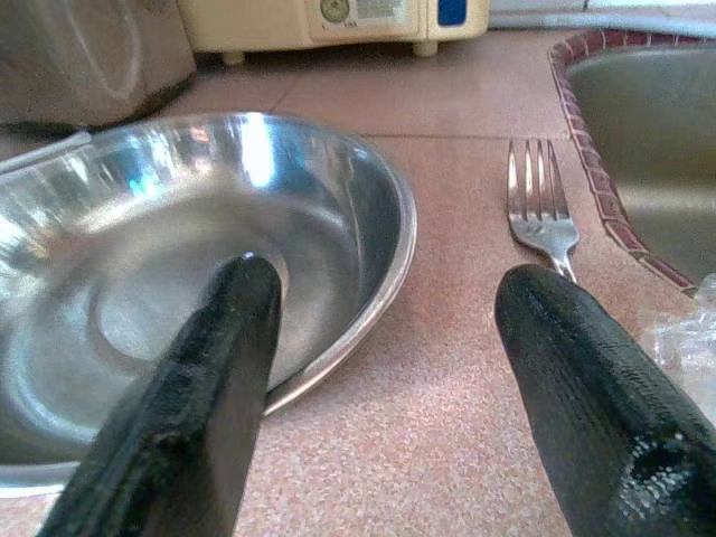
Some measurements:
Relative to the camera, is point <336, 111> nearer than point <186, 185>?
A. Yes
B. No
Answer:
B
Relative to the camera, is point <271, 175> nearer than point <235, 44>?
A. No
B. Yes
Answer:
B
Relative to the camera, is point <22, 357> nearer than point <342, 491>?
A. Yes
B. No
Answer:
B
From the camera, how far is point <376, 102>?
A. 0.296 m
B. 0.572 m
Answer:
A
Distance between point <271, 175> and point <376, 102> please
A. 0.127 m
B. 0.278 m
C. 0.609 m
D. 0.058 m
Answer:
A
